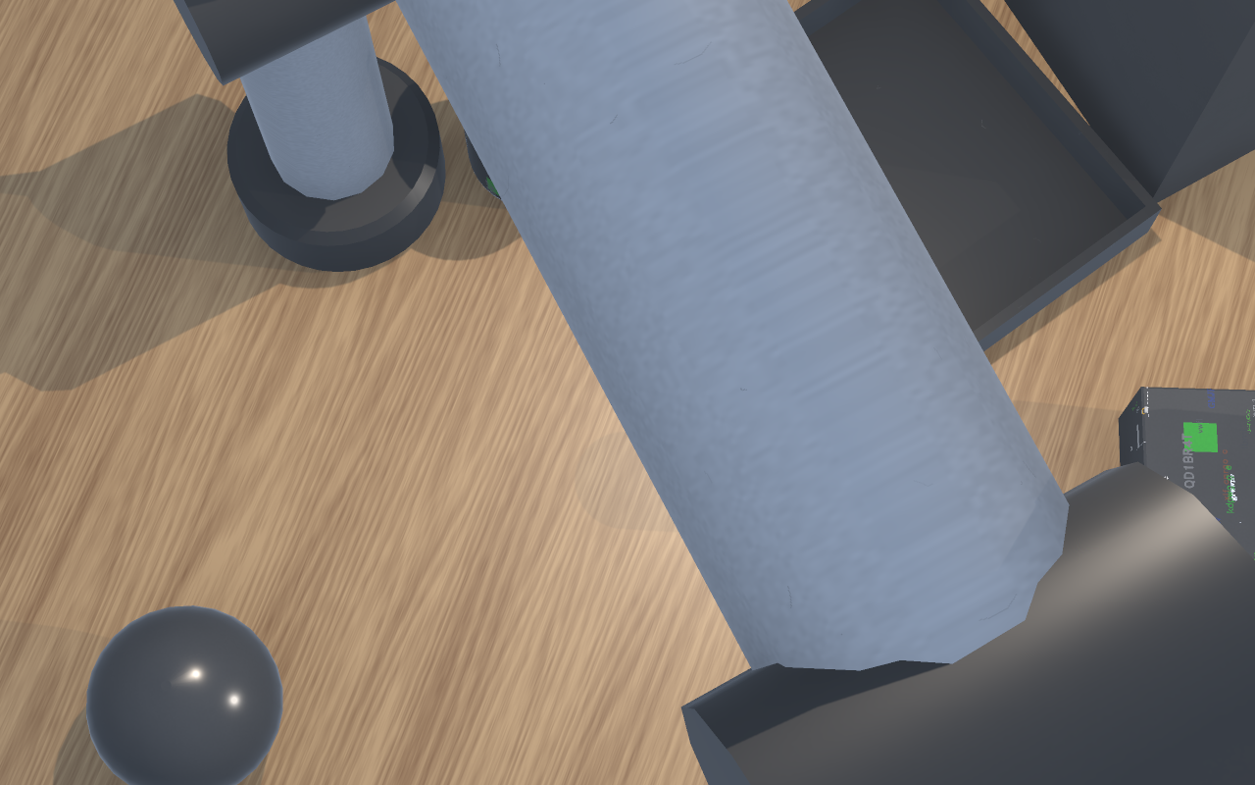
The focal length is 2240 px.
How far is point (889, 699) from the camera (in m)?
0.27
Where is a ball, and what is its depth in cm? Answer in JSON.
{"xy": [184, 700], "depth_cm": 73.8}
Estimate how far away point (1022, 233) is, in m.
0.85
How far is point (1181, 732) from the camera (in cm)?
26.0
